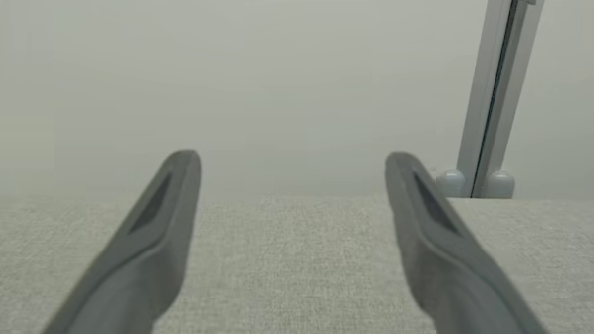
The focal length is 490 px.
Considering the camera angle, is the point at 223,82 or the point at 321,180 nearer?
the point at 223,82

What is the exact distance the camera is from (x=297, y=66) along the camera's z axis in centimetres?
60.7

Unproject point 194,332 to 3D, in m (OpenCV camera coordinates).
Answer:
(-0.050, 0.080, 0.245)

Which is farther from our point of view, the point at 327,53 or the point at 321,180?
the point at 321,180

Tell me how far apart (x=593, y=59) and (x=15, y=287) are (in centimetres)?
65.1

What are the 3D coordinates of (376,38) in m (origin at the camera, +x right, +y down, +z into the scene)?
(0.098, -0.159, 0.587)

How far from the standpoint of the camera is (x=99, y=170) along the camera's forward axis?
2.248ft

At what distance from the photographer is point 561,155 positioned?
666mm

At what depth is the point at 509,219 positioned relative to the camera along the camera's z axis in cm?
34.8

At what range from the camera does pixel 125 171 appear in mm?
685

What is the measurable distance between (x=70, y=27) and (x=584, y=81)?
64.9 centimetres

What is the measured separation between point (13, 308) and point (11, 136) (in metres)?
0.482

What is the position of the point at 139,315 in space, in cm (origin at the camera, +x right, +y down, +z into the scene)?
(-2.3, 2.2, 7.4)

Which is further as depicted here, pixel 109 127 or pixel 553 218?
pixel 109 127

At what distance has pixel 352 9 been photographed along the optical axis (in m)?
0.570

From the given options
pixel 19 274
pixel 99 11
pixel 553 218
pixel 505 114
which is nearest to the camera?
pixel 19 274

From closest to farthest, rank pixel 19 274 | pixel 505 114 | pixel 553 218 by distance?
pixel 19 274, pixel 553 218, pixel 505 114

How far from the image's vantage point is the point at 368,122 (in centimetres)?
64.3

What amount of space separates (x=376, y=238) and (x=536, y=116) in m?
0.428

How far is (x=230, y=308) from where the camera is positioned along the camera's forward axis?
0.851ft

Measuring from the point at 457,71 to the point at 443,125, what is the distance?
0.076m

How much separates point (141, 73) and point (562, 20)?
52.4 centimetres

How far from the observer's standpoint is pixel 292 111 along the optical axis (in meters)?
0.637
